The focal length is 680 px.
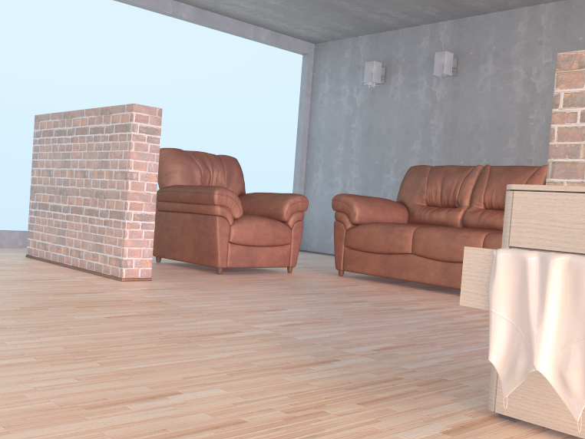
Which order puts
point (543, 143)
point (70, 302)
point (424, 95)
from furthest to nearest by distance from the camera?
point (424, 95), point (543, 143), point (70, 302)

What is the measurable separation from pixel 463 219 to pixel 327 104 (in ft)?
10.3

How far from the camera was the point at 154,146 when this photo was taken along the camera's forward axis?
4131 mm

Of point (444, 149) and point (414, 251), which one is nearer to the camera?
point (414, 251)

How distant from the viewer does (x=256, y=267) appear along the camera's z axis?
16.6 ft

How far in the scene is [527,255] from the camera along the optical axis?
58.5 inches

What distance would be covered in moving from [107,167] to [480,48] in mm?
3950

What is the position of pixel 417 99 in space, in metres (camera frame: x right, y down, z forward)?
(1.28, -1.23, 7.02)

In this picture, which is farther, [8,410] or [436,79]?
[436,79]

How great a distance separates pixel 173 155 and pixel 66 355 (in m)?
3.39

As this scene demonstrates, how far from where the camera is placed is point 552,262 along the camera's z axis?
1.44m

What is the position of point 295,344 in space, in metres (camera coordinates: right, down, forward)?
(0.01, 0.47, 2.55)

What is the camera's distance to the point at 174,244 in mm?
5153

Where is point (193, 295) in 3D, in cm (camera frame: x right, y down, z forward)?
(-54, 41, 368)

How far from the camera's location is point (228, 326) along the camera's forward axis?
2812mm

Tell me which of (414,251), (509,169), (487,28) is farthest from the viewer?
(487,28)

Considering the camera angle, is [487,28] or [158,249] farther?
[487,28]

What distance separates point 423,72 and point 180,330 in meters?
5.06

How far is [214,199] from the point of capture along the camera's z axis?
4.74 m

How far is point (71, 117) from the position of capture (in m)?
4.59

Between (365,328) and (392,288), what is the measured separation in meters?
1.76

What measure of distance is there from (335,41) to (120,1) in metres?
2.57

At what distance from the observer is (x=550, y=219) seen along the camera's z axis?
1.68m
